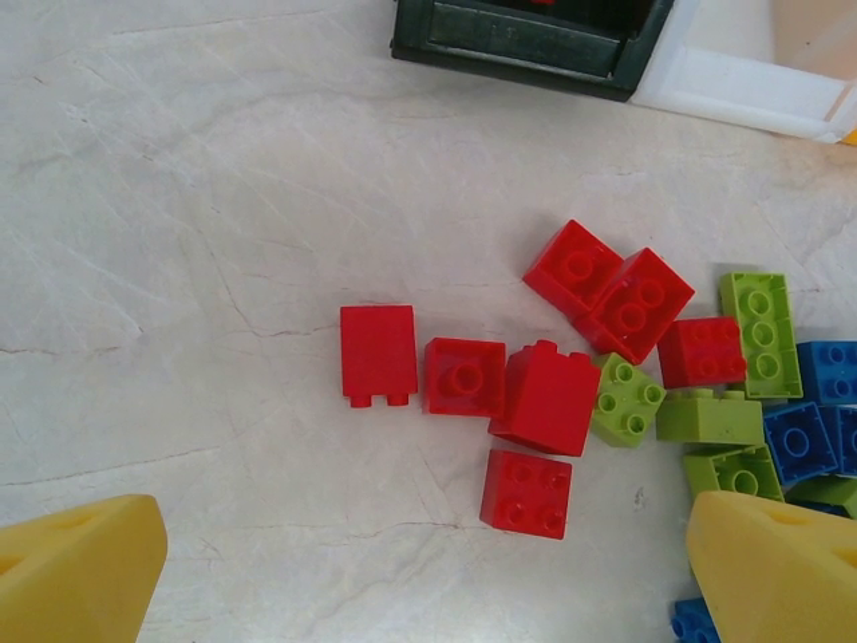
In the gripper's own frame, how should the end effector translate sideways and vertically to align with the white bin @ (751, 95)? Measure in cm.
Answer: To center the white bin @ (751, 95) on the tool axis, the gripper moves 16.4 centimeters right and 6.1 centimeters up.
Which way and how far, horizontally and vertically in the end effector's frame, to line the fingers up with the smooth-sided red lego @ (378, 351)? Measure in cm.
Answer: The gripper should go 1.8 centimeters left and 3.6 centimeters down.
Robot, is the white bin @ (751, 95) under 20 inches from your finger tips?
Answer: Yes
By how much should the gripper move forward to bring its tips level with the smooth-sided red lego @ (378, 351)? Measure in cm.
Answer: Estimated 12.7 centimeters.
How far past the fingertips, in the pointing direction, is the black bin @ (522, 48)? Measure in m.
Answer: 0.206 meters from the fingertips.
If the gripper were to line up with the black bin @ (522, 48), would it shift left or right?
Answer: I'd say right.
